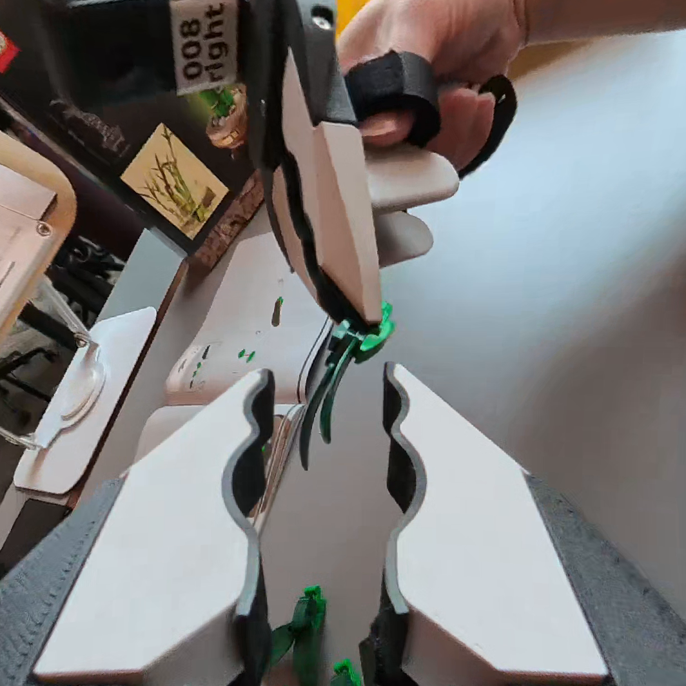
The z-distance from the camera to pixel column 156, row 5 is 0.223 m.
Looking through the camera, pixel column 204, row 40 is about 0.243 m away.
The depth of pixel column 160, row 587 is 0.069 m.
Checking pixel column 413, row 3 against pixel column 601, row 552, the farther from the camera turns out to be pixel column 413, row 3.
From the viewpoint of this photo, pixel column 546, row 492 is 0.088 m away.
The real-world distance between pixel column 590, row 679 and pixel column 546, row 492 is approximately 0.034 m.
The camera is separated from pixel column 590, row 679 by 0.057 m.
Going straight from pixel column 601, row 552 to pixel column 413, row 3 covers 0.215 m.
